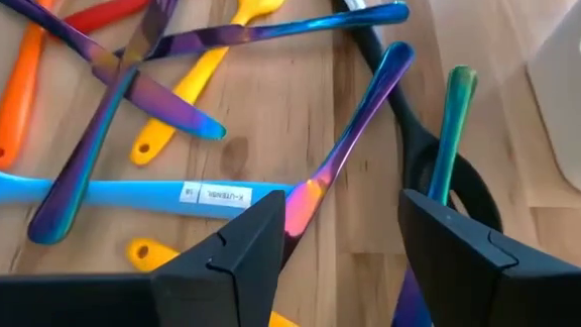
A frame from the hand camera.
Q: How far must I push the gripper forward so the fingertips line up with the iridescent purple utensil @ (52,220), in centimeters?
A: approximately 5cm
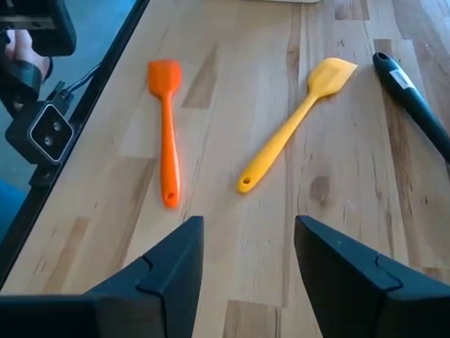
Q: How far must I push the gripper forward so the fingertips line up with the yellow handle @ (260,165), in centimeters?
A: approximately 17cm
